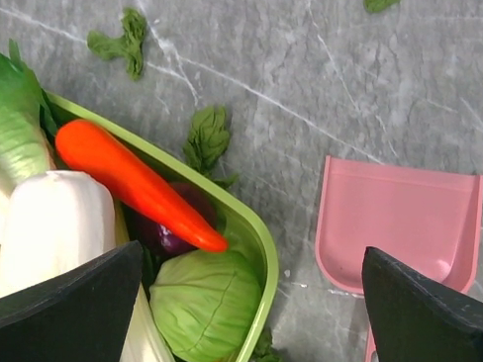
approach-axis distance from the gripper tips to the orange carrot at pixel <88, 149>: 0.155m
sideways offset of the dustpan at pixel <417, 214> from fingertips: 0.146m right
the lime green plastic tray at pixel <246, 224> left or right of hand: left
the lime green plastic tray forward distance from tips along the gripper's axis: 0.116m
